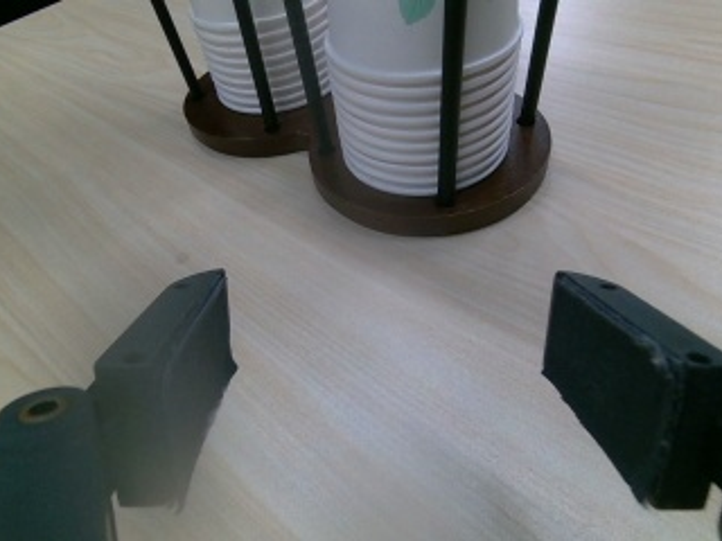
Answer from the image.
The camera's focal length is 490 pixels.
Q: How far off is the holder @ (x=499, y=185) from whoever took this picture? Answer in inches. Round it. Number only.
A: 8
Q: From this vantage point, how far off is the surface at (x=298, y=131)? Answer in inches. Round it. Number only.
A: 9
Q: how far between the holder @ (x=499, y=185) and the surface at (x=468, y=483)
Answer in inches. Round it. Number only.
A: 4
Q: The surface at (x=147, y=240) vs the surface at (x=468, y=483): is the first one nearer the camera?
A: no
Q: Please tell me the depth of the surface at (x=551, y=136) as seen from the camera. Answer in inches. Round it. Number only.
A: 9
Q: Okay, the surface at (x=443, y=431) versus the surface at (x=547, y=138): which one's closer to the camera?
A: surface at (x=443, y=431)
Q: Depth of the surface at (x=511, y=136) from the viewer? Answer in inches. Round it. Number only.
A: 8
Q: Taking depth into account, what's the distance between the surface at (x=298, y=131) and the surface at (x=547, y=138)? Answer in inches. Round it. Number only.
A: 5
